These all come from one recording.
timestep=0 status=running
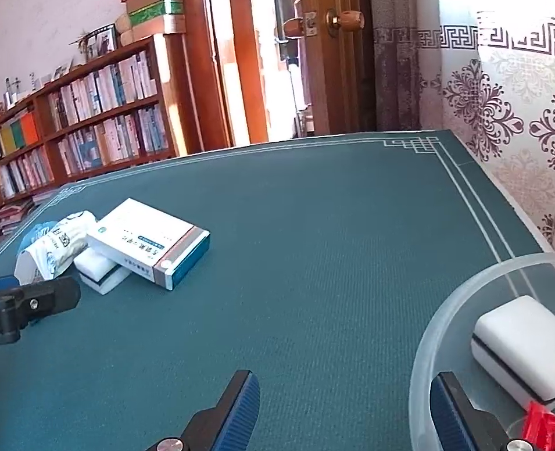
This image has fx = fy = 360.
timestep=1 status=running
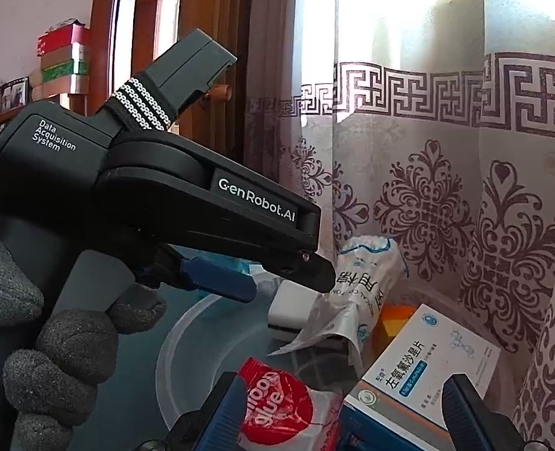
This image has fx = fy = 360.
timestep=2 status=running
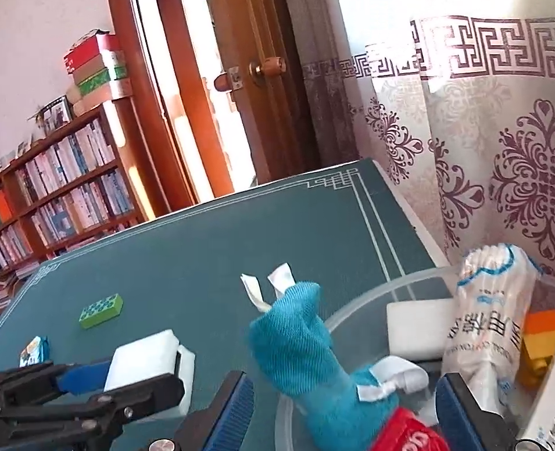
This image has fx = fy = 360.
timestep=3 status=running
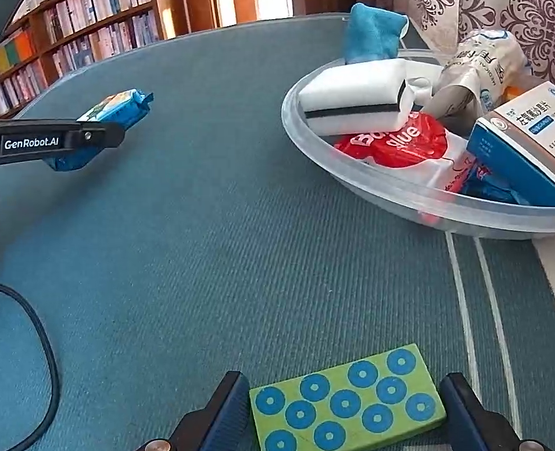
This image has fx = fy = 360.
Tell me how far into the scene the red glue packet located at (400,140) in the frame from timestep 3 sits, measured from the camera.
roughly 17.6 centimeters
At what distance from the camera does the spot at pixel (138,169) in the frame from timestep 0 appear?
roughly 63.5 centimeters
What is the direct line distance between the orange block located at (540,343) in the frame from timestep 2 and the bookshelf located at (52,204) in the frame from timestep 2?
roughly 200.2 centimeters
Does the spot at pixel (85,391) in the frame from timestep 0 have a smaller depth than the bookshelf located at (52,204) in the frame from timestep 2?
yes
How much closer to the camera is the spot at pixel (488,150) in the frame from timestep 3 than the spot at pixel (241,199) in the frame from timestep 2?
47.0 centimeters
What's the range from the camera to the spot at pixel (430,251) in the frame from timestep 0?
roughly 26.3 centimeters
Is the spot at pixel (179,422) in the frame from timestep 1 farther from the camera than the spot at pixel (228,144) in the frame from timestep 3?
no
